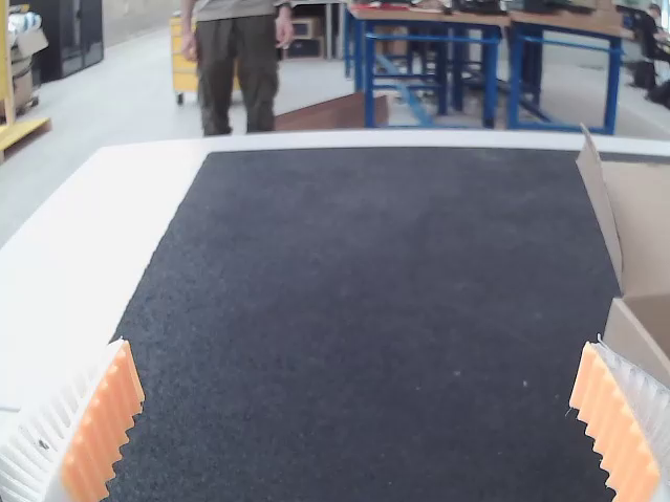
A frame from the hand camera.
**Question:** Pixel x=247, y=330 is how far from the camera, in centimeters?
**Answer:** approx. 48.2 centimeters

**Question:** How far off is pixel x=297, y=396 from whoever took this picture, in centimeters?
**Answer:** approx. 40.5 centimeters

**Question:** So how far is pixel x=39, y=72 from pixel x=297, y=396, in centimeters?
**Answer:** approx. 727.3 centimeters

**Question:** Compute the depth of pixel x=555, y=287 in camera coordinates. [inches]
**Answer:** approx. 21.0 inches

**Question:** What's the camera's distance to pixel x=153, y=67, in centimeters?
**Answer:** approx. 640.7 centimeters

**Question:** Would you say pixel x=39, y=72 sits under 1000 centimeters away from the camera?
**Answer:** yep

